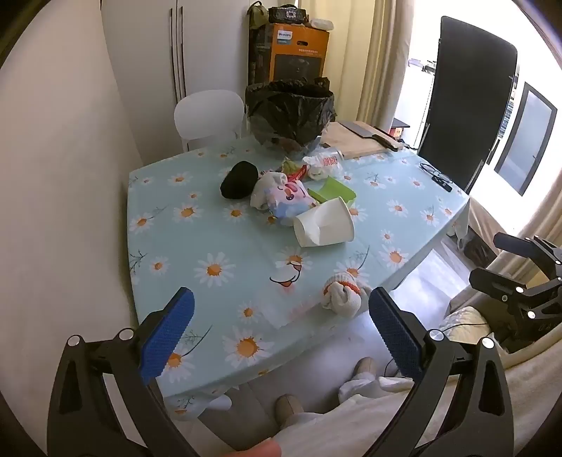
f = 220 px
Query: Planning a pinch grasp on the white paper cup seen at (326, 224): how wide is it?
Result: ~2.6 inches
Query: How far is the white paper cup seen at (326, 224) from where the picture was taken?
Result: ~13.9 inches
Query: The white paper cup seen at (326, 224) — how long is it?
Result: ~3.9 inches
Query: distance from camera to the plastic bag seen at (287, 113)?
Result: ~17.5 inches
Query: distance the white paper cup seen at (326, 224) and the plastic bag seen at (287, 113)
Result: ~10.9 inches
